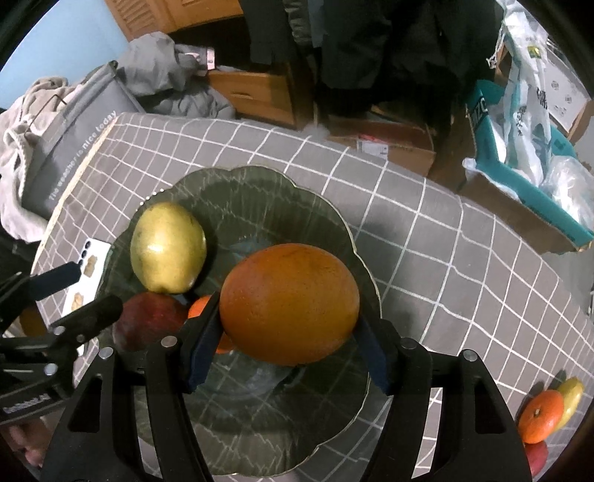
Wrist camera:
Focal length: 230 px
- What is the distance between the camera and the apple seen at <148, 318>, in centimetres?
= 13.9
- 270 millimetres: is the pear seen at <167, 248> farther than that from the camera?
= No.
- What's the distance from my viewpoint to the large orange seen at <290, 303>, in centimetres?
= 8.1
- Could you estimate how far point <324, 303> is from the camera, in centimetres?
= 8.3
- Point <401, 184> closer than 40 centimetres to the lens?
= Yes.
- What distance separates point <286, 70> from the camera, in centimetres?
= 49.5
